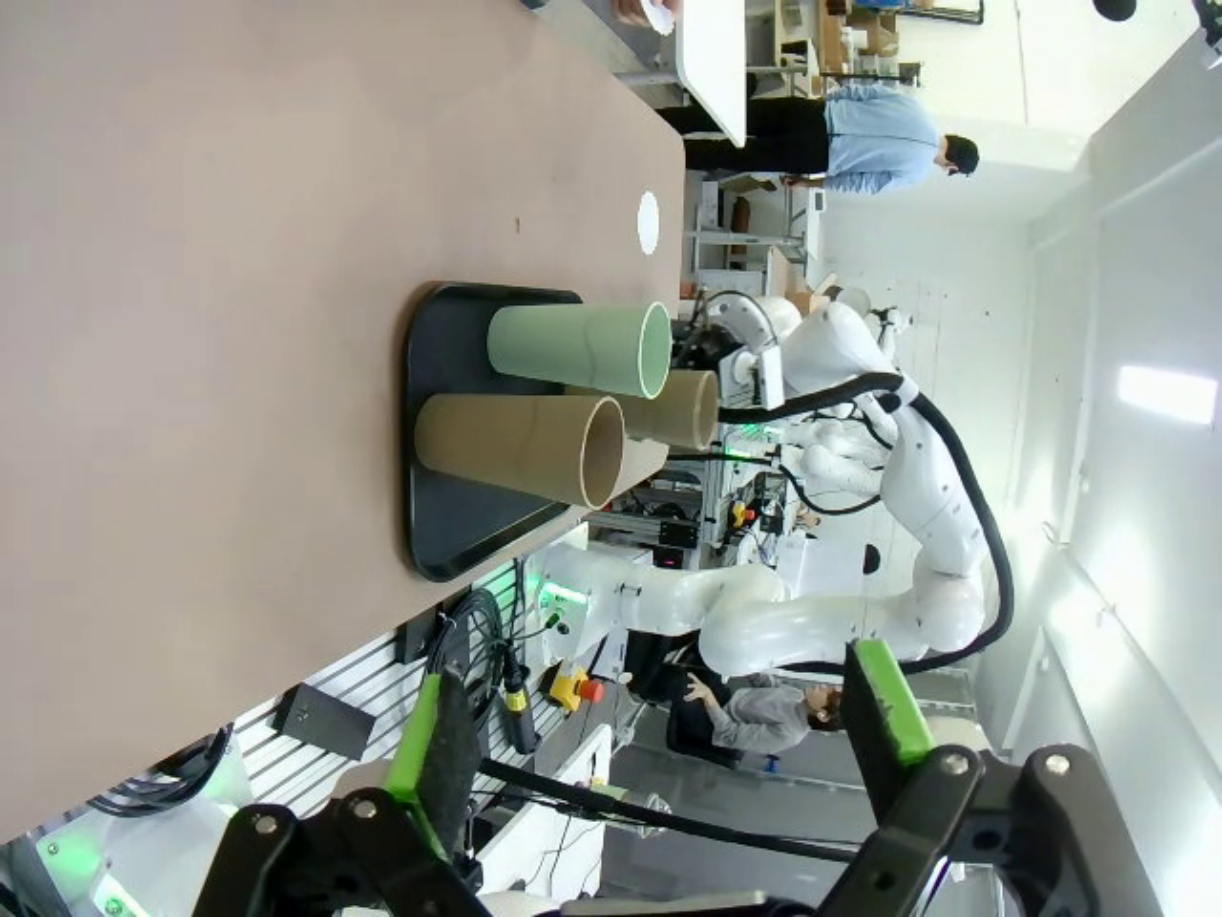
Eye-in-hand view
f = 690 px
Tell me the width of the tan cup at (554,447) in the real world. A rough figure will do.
72 millimeters
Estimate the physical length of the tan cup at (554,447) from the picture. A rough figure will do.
170 millimeters
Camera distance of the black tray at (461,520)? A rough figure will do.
641 millimeters
